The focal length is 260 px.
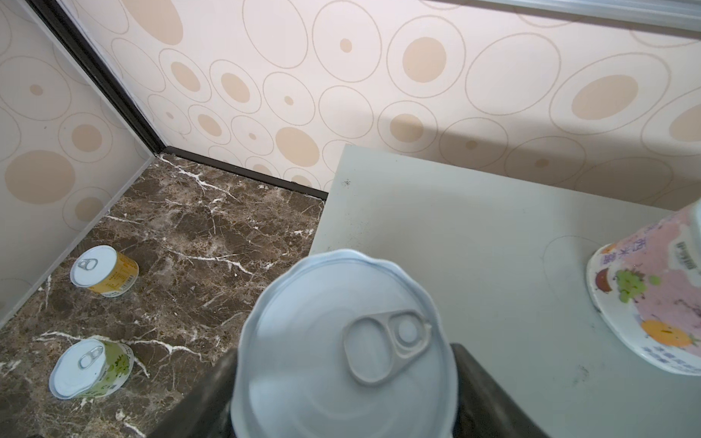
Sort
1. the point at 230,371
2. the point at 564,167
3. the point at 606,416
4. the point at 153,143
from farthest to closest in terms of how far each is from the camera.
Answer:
the point at 153,143 → the point at 564,167 → the point at 606,416 → the point at 230,371

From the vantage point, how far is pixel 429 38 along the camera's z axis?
1.057ft

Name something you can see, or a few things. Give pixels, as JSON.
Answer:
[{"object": "sixth silver-lidded tin", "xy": [337, 324]}]

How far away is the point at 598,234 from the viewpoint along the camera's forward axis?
187 millimetres

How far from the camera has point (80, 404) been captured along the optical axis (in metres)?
0.414

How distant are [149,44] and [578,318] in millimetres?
696

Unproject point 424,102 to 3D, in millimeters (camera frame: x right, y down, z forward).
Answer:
(114, -170, 395)

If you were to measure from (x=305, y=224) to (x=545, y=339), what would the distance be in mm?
487

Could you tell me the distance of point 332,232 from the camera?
18.0cm

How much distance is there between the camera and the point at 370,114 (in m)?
0.445

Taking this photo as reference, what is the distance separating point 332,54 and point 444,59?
0.160 m

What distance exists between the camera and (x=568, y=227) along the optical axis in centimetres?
18.9

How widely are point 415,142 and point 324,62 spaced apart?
0.658 feet

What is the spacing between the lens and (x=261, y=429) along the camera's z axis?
7.0 cm

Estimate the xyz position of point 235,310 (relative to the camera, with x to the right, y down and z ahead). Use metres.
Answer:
(-0.221, 0.165, 0.491)

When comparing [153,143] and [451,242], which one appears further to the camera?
[153,143]

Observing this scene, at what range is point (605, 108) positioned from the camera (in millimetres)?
325

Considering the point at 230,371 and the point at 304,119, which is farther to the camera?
the point at 304,119
